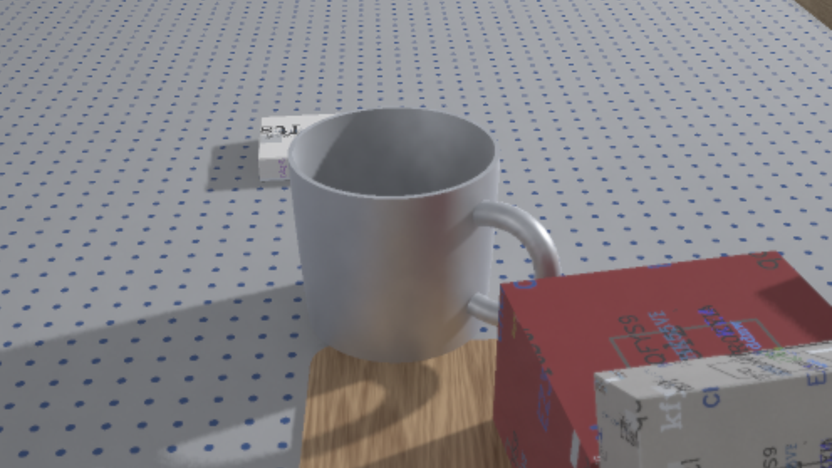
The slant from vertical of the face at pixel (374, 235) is 1 deg.
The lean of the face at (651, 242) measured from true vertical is 90 deg.
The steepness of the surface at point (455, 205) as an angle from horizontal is 89 deg.
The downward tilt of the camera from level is 31 deg.
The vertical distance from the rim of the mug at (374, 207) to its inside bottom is 0.069 m.
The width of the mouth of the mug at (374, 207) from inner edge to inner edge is 0.080 m.
